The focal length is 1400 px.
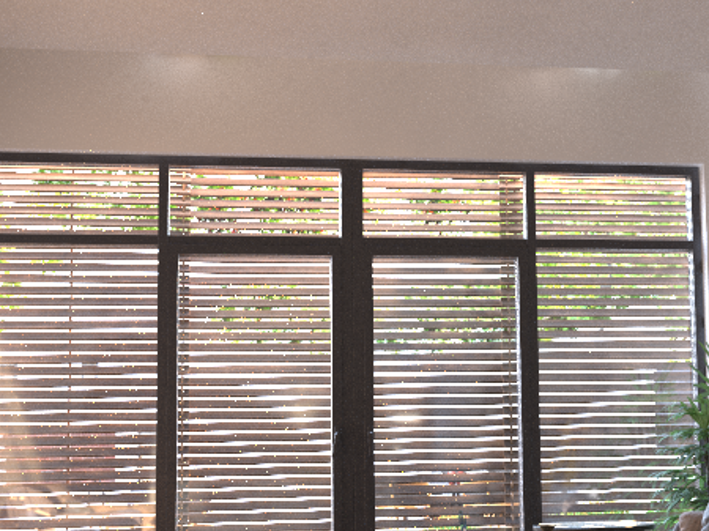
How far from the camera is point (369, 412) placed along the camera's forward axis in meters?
8.63

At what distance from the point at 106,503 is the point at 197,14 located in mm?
2958

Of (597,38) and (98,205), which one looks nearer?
(597,38)

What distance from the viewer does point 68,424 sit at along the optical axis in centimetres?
857

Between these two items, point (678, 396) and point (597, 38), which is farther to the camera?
point (678, 396)

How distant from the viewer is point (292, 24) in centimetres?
778

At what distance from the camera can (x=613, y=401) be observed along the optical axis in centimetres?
883

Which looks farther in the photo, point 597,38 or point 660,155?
point 660,155

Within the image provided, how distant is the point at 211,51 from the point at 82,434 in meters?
2.40

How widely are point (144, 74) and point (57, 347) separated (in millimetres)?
1721

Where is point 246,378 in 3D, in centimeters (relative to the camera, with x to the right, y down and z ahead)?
(-65, 70, 868)

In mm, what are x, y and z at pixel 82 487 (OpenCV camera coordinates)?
(-1597, 1322, 8524)

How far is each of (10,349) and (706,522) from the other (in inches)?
166

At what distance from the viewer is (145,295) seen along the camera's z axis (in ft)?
28.6

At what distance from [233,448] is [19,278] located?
1.63 meters

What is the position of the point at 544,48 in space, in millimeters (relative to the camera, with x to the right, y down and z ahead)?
(1114, -1278, 8154)

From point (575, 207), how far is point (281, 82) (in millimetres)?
2032

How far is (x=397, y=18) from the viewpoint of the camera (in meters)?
7.64

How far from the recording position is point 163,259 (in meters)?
8.67

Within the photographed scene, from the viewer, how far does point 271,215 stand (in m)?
8.82

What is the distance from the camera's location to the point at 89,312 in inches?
341
